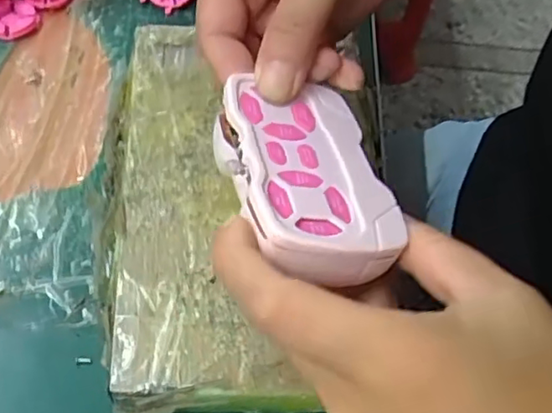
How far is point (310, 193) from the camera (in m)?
0.20
